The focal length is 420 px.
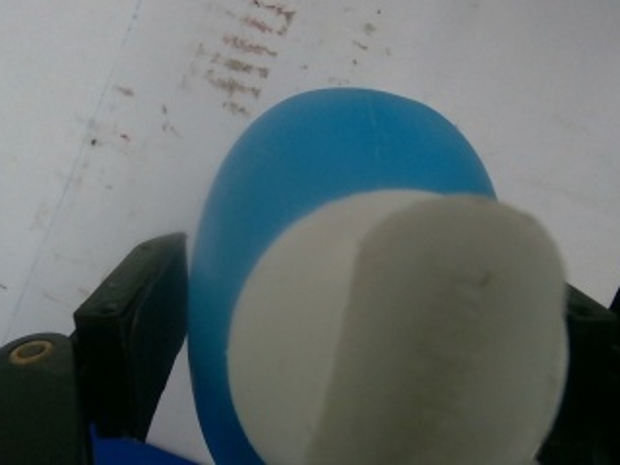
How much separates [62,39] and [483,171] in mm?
233

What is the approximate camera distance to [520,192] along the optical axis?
0.775ft

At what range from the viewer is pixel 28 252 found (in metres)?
0.22

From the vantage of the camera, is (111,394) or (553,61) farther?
(553,61)

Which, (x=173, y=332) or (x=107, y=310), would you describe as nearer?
(x=107, y=310)

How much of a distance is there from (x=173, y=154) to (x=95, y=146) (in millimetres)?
42

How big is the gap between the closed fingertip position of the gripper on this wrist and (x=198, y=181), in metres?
0.13

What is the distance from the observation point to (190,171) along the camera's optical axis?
0.22 m

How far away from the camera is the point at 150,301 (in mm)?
77

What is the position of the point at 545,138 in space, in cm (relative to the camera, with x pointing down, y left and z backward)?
(-5.1, -12.6, -23.6)

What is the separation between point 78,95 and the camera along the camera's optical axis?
214mm

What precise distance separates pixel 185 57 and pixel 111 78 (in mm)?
41

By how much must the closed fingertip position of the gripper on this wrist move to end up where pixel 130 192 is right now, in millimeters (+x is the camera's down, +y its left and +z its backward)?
(-29, 97, -106)

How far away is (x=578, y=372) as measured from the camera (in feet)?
0.24

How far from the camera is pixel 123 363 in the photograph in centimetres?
6.8

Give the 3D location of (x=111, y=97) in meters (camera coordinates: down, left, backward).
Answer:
(-0.072, 0.106, -0.216)

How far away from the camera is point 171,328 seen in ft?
0.29

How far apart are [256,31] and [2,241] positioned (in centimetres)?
17.8

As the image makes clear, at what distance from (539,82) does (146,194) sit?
0.718 feet

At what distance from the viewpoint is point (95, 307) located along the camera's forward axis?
6.9 centimetres

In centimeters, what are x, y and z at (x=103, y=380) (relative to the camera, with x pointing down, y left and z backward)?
(2.5, 3.5, -6.8)

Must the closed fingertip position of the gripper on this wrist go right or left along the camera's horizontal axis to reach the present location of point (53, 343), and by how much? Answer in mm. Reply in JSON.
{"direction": "left", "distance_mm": 43}

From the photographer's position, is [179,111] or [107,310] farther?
[179,111]

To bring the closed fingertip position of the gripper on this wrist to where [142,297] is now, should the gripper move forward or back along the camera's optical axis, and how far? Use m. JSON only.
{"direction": "back", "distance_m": 0.039}

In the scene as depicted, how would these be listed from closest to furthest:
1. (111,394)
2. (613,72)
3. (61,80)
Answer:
(111,394)
(61,80)
(613,72)

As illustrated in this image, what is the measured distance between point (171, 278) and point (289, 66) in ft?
0.55

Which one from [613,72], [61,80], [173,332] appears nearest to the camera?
[173,332]
